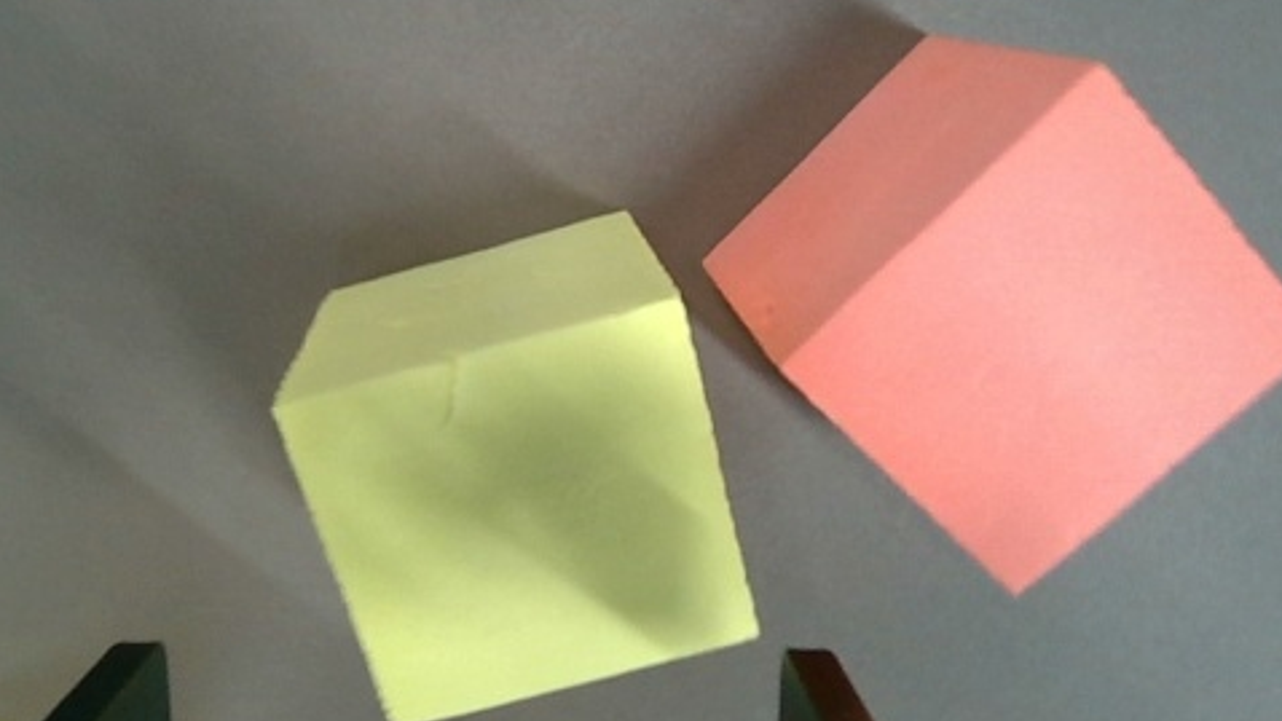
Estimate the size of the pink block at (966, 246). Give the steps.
Physical size ≈ 8.1 cm
Endpoints: (855, 110), (1158, 479)
Size in pixels = √((1158 - 855)² + (479 - 110)²) = 477 px
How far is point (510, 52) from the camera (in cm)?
19.5
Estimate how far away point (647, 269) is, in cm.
16.2
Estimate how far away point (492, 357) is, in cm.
14.6
